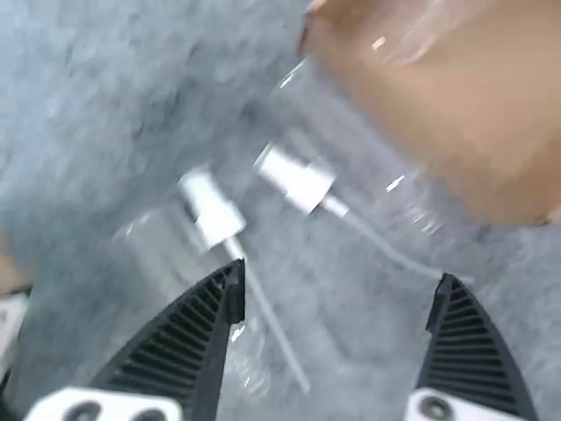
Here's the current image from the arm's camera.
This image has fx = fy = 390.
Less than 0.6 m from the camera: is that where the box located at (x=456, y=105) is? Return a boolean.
true
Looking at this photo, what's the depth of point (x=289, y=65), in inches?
9.4 in
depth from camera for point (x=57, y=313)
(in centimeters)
22.6 cm
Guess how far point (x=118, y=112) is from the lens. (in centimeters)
23.0 cm
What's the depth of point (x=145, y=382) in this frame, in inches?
3.4 in
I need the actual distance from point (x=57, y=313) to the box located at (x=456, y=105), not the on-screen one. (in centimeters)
26.3 cm
